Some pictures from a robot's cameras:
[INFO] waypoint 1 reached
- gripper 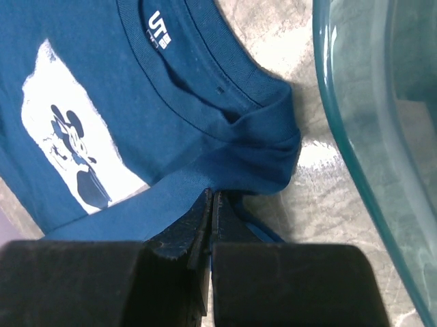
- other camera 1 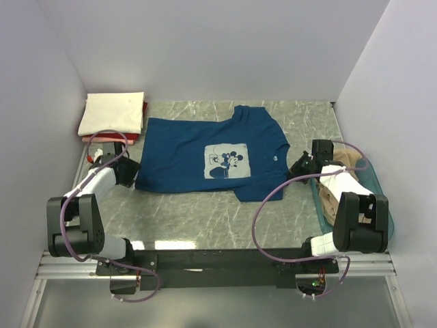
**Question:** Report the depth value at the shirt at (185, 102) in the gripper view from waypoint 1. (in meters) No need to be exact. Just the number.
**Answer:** 0.19

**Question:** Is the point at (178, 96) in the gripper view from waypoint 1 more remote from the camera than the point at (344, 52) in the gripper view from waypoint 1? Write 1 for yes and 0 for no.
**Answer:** 1

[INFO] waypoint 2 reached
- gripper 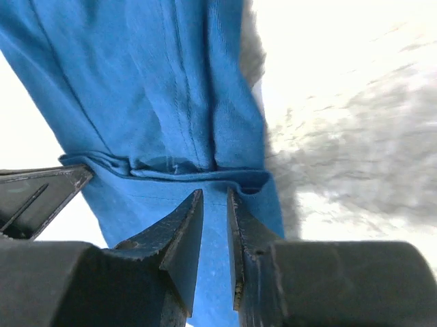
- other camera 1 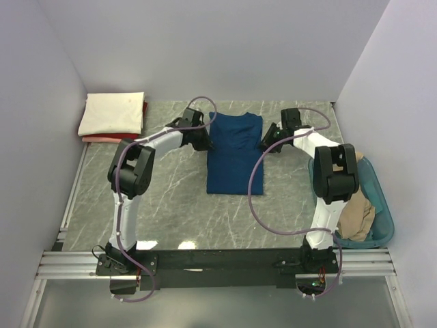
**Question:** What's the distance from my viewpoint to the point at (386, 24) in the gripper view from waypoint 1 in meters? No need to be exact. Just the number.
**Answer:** 0.12

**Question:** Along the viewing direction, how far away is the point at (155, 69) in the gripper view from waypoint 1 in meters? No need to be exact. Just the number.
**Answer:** 0.19

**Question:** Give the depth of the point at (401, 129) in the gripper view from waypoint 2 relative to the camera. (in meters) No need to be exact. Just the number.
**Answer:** 0.10

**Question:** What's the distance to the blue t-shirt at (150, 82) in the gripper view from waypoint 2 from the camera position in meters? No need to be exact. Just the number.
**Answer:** 0.14

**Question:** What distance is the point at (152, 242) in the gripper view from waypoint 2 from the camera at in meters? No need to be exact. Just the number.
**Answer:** 0.08

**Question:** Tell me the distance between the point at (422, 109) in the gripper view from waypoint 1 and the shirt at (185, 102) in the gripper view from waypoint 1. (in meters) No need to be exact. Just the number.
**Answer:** 0.14

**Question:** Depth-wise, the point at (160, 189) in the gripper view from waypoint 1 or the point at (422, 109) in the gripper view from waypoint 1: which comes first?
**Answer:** point at (422, 109) in the gripper view from waypoint 1

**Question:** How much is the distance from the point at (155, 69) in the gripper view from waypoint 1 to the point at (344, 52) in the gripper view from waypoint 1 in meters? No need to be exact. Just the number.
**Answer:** 0.13

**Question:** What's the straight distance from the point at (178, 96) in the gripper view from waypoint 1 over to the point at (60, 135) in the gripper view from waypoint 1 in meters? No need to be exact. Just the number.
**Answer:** 0.20

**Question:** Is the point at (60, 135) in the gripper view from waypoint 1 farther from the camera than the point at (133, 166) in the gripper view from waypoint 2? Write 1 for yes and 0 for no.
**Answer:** 1

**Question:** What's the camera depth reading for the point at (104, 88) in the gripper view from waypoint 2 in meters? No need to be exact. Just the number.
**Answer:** 0.19

